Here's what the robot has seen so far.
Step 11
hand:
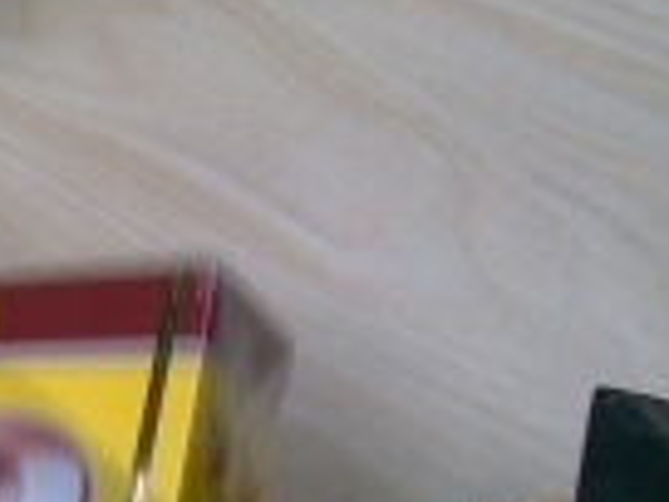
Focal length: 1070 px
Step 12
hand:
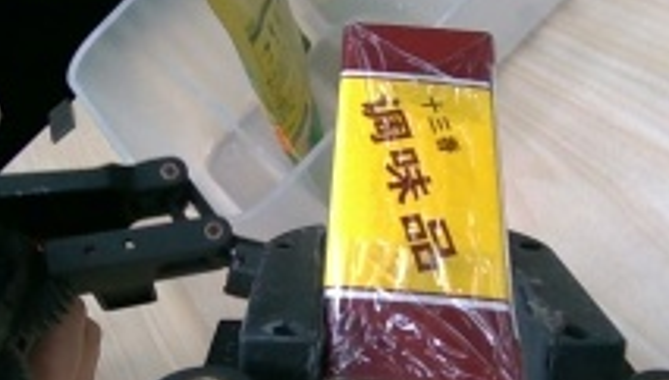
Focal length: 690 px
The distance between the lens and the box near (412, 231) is 8.4 centimetres.
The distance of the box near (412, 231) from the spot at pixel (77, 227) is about 13.8 centimetres.
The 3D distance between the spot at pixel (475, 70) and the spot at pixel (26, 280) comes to 13.3 centimetres.
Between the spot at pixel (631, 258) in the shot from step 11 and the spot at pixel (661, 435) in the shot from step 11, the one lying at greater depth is the spot at pixel (631, 258) in the shot from step 11.
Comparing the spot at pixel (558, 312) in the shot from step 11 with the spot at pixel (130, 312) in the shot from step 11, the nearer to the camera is the spot at pixel (130, 312) in the shot from step 11.
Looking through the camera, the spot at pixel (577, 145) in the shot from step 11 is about 20.9 centimetres away.
